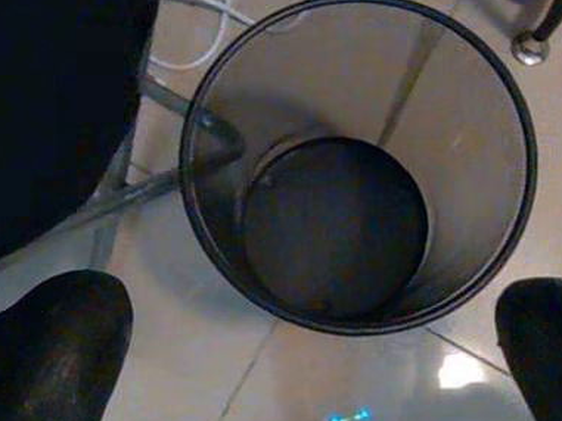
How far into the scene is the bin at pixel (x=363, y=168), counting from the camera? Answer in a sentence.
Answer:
Relative to the camera, the bin at pixel (x=363, y=168) sits at a depth of 71.3 cm.
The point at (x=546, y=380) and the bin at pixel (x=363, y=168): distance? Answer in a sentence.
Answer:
In the real scene, the point at (x=546, y=380) and the bin at pixel (x=363, y=168) are separated by 63.0 cm, point to point.
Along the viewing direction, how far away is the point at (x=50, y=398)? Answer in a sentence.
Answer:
Along the camera's viewing axis, the point at (x=50, y=398) is 7.0 cm out.
